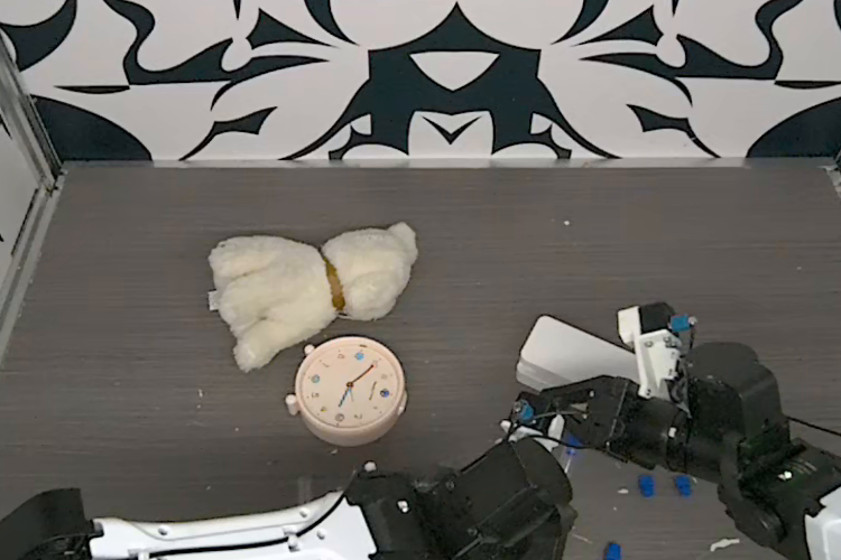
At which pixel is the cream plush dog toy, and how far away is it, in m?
(270, 292), 0.964 m
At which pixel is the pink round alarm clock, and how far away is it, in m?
(350, 389), 0.967 m
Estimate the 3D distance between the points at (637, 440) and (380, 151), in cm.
65.9
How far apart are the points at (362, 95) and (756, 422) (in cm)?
71.8
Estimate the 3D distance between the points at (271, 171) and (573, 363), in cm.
53.6
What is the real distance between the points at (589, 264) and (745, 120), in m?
0.33
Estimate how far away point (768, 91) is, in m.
1.19
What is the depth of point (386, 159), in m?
1.27
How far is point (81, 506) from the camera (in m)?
0.46
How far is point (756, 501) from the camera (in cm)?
63.5
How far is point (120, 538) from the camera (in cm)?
47.3
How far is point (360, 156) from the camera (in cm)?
126.4
